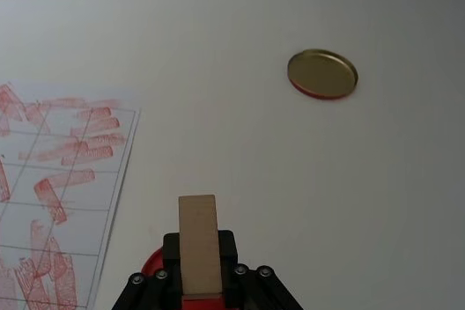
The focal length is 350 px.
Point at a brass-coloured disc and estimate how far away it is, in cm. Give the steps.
Pixel: (322, 74)
Opposite edges: (289, 63), (355, 85)
Size in the image = √((355 − 289)² + (85 − 63)²) = 70 px
Real size ≈ 6.4 cm
Depth = focal length × real size / size in the image = 350 × 6.4 / 70 = 32.0 cm
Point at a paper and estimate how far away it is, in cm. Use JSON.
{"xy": [17, 170], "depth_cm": 27.4}
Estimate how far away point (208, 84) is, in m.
0.327
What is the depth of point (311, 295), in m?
0.227
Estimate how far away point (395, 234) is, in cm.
25.1
